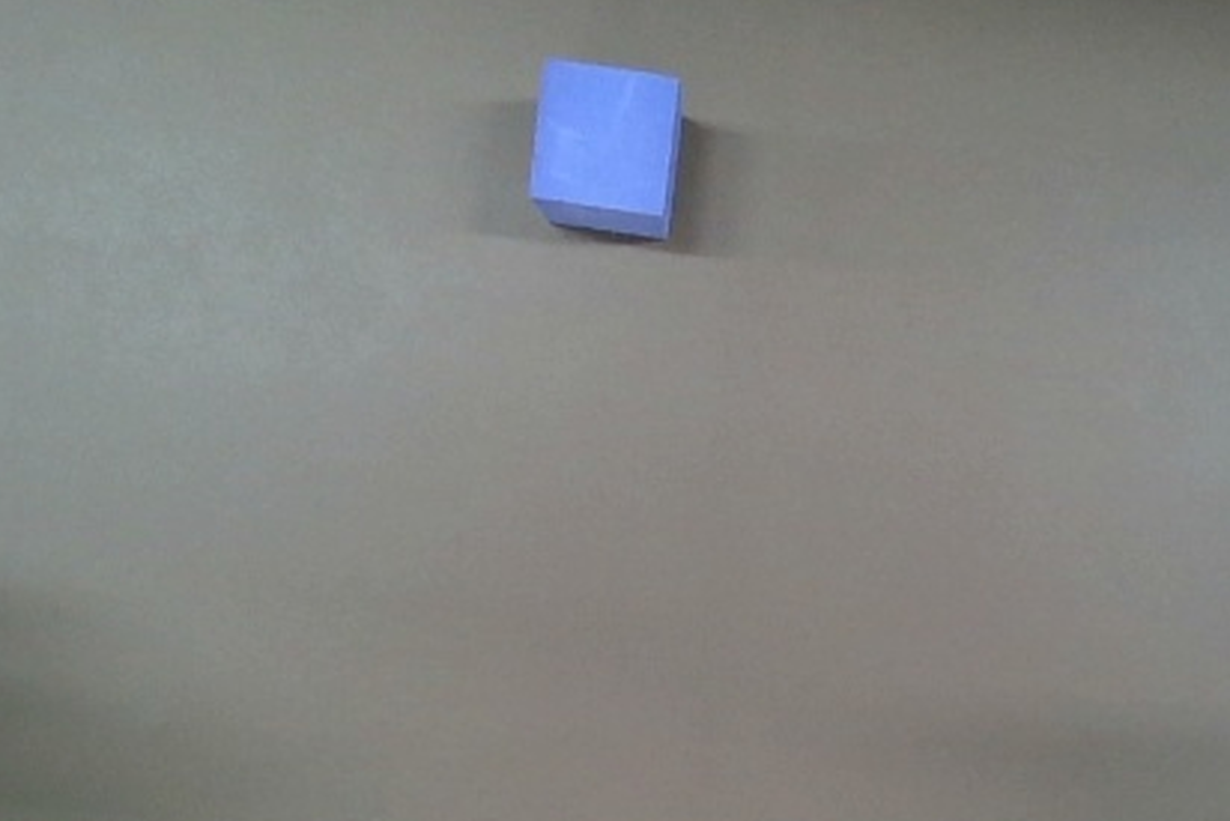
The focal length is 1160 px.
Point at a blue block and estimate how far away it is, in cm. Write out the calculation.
Location: (610, 117)
Endpoints: (534, 140), (677, 157)
Apparent size = sqrt((677 - 534)**2 + (157 - 140)**2) = 144 px
Real size ~ 6.2 cm
Distance from the camera = focal length * real size / apparent size = 1160 * 6.2 / 144 = 49.9 cm
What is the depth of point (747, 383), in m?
0.58
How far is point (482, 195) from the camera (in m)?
0.56
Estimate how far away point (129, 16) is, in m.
0.54
